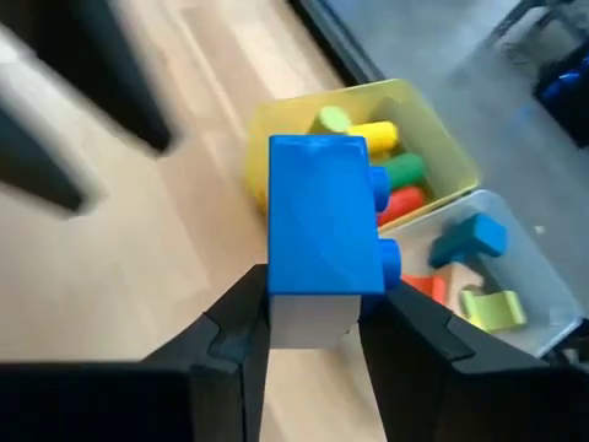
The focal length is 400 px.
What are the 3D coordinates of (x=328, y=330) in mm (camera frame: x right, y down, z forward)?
(7, 22, 81)

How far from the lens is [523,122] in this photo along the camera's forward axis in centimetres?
236.9

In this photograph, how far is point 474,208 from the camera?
0.35 meters

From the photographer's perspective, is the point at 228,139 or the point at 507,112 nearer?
the point at 228,139

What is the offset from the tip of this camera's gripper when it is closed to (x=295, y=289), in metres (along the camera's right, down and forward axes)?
(-0.005, -0.008, -0.044)

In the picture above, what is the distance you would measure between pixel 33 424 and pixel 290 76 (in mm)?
437

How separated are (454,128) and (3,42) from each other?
82.20 inches

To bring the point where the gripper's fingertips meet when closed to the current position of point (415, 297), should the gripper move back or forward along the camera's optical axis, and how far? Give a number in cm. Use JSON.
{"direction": "back", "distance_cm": 2.5}

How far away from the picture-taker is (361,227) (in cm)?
7.0

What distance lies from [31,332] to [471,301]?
1.067 ft

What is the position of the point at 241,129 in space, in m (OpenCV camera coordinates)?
(-0.050, -0.085, 0.374)

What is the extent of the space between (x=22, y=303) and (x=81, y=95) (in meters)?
0.19

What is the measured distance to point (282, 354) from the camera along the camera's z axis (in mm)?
288

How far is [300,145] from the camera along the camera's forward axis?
0.254ft

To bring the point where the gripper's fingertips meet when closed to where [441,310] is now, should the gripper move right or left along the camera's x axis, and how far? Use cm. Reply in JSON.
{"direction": "right", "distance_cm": 2.4}

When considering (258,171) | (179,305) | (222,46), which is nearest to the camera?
(179,305)

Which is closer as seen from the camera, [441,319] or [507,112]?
[441,319]

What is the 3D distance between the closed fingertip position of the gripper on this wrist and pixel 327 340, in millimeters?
23

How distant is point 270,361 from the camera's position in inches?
11.13

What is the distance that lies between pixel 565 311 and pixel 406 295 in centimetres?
32.5

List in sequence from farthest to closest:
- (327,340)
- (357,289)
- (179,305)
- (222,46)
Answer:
1. (222,46)
2. (179,305)
3. (327,340)
4. (357,289)

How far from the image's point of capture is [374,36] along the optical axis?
7.381 feet

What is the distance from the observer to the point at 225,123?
1.215ft

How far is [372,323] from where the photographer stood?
3.67 inches

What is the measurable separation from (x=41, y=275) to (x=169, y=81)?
0.21 m

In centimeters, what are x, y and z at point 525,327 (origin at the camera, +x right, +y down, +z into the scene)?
(19.5, 9.0, 34.6)

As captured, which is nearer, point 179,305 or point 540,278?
point 179,305
